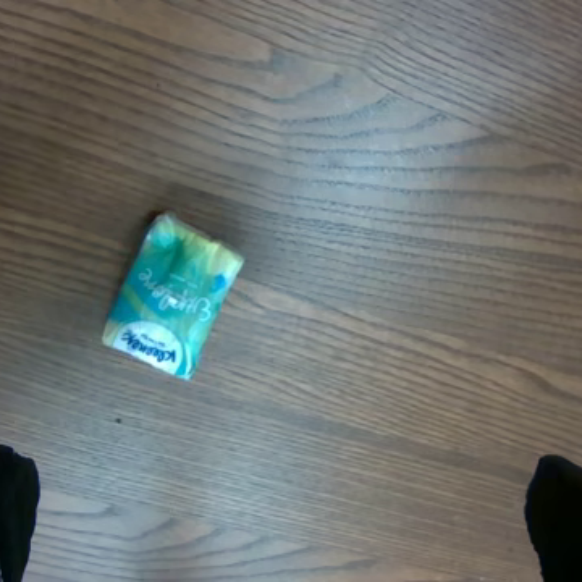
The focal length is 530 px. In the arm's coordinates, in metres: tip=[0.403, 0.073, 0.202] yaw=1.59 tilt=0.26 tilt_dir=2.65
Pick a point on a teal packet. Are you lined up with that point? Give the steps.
Teal packet: pixel (185, 269)
Where the gripper would land: (229, 278)
Error right in the picture ≈ -0.022 m
Error up in the picture ≈ 0.005 m
Picture right, in the arm's axes = (cos(yaw), sin(yaw)) = (cos(1.59), sin(1.59)) = (-0.019, 1.000)
Picture up, in the arm's axes = (-sin(yaw), cos(yaw)) = (-1.000, -0.019)
Move = error right * picture right + error up * picture up = -0.022 * (-0.019, 1.000) + 0.005 * (-1.000, -0.019) = (-0.005, -0.022) m
New position = tip + move = (0.403, 0.073) + (-0.005, -0.022) = (0.398, 0.051) m
Length of the move = sqrt((-0.005)^2 + (-0.022)^2) = 0.023 m
Lined up (within 0.02 m)? 0.023 >= 0.02, so no
